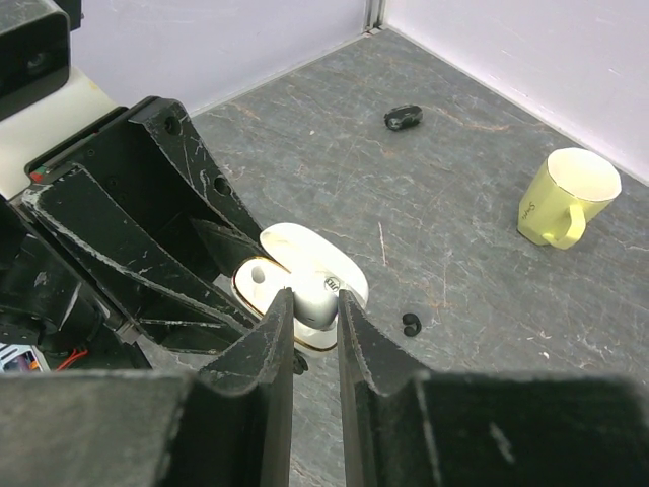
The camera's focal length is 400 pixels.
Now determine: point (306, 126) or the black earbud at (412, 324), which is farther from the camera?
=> point (306, 126)
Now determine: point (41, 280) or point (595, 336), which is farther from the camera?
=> point (595, 336)
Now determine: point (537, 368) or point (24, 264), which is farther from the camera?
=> point (537, 368)
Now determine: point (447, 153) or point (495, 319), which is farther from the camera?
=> point (447, 153)
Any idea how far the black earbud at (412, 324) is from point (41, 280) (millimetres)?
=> approximately 373 millimetres
